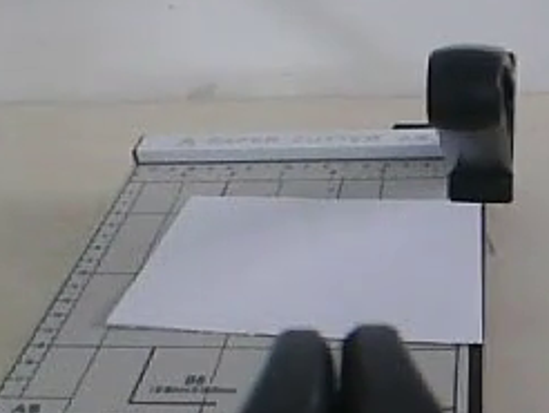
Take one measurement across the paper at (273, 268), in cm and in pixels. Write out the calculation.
True span: about 14.4 cm
Endpoints: (144, 267), (481, 272)
Span in the image = sqrt((481 - 144)^2 + (272 - 267)^2) = 337 px
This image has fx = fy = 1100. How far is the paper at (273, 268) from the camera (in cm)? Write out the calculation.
Distance from the camera = focal length * true span / span in the image = 1100 * 14.4 / 337 = 47.0 cm
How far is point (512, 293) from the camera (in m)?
0.499
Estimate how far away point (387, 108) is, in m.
0.691
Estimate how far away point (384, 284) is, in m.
0.448
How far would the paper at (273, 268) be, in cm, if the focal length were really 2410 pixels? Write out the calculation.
Distance from the camera = focal length * true span / span in the image = 2410 * 14.4 / 337 = 103.0 cm
